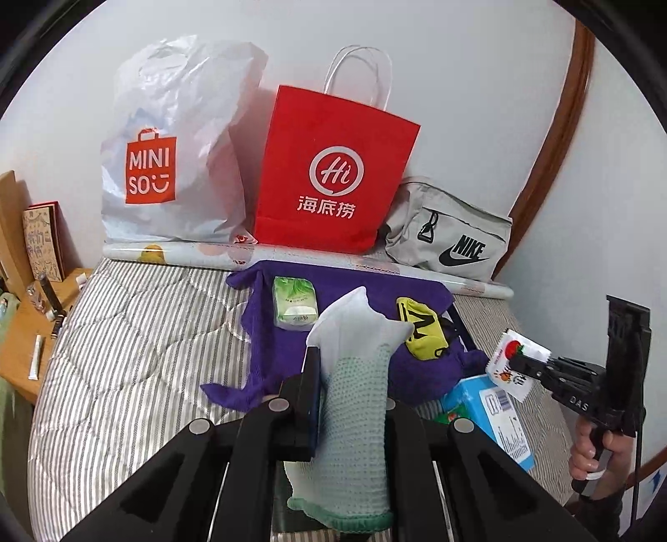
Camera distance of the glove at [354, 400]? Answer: 3.1 in
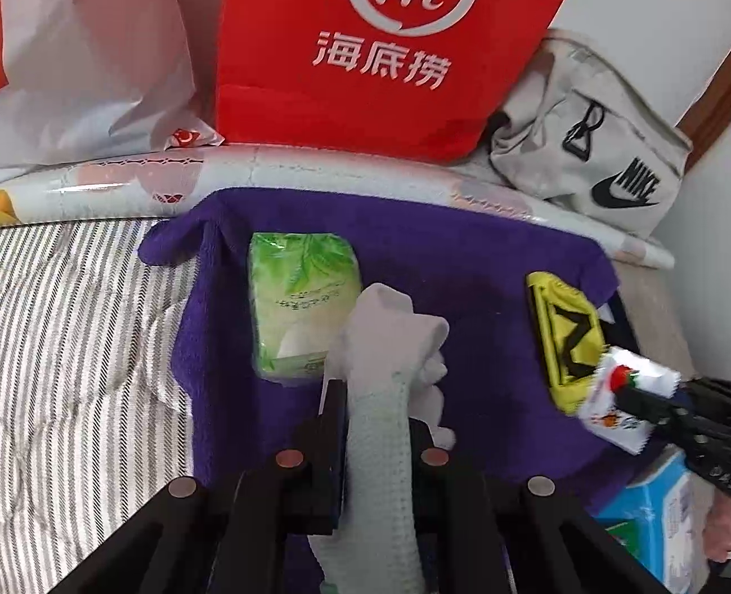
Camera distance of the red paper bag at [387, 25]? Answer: 6.8 in
